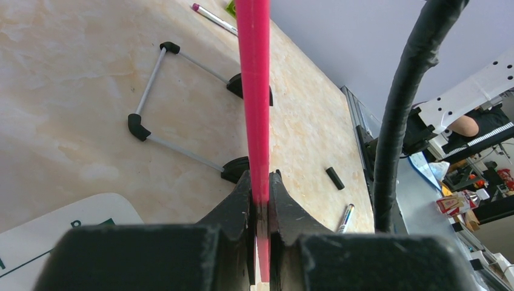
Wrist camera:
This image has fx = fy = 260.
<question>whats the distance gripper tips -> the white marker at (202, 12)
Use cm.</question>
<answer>39.3</answer>
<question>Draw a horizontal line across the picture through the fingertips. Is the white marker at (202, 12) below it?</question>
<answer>no</answer>
